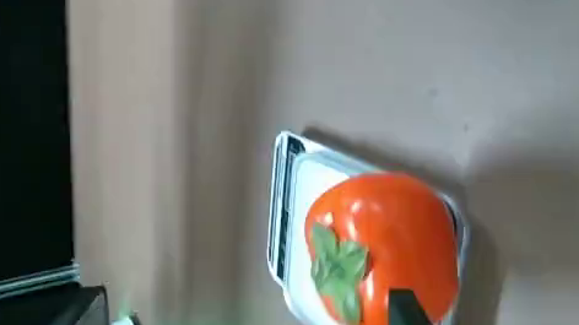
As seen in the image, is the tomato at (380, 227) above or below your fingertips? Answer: Above
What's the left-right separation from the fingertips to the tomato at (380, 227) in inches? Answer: right: 2.3
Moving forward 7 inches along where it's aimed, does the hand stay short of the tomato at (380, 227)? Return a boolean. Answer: False
